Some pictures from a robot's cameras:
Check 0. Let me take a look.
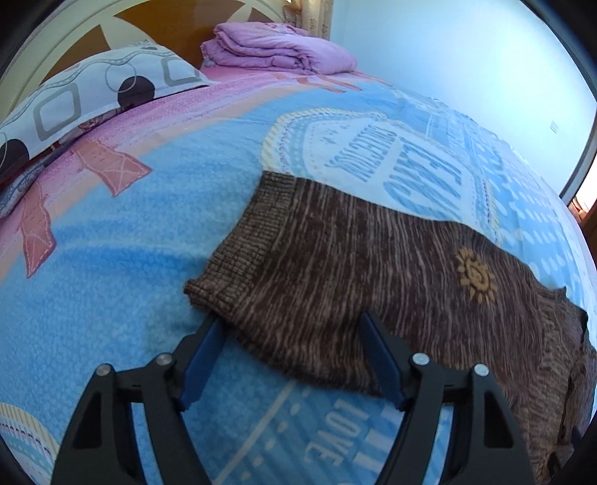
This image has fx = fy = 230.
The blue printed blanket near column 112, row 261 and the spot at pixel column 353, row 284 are 155 millimetres apart.
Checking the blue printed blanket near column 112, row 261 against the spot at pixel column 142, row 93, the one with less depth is the blue printed blanket near column 112, row 261.
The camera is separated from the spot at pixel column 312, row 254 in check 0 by 140 millimetres.
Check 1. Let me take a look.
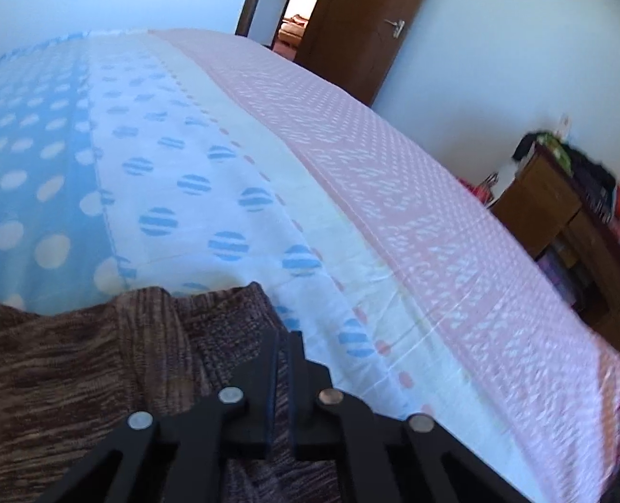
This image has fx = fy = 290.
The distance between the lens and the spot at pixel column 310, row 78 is 650 millimetres.
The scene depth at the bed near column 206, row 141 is 292 millimetres.
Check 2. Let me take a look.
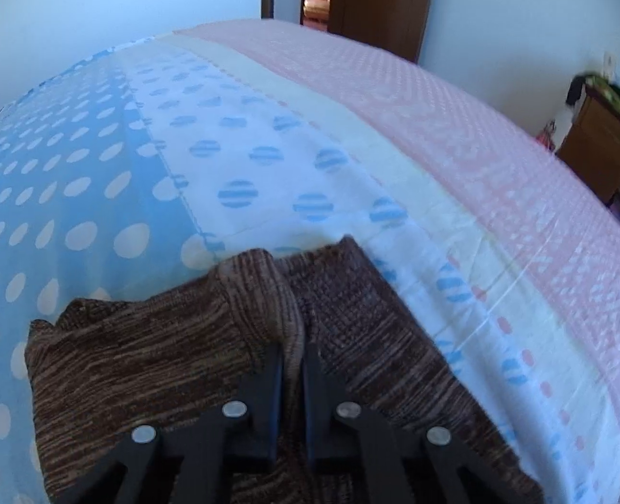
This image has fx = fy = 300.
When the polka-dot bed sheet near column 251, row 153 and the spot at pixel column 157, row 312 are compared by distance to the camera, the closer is the spot at pixel column 157, row 312.
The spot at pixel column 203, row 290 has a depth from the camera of 154 millimetres.
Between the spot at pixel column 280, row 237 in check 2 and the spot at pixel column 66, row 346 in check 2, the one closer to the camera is the spot at pixel column 66, row 346 in check 2.
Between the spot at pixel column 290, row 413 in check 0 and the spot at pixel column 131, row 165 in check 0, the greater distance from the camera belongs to the spot at pixel column 131, row 165 in check 0.
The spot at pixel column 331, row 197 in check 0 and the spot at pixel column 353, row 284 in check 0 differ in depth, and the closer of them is the spot at pixel column 353, row 284 in check 0.
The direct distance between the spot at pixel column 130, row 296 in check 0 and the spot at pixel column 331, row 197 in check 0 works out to 159 millimetres.
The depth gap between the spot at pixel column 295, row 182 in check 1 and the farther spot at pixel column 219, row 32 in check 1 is 528 millimetres.
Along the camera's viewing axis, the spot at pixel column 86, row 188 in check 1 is 191 millimetres out.
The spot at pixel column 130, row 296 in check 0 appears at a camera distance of 108 millimetres.
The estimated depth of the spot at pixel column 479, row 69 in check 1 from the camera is 1404 millimetres.
